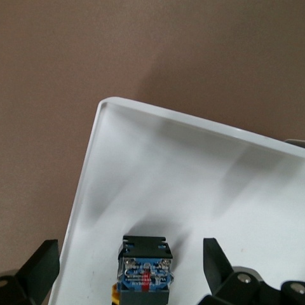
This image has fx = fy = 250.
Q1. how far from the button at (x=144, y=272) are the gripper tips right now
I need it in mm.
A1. 20 millimetres.

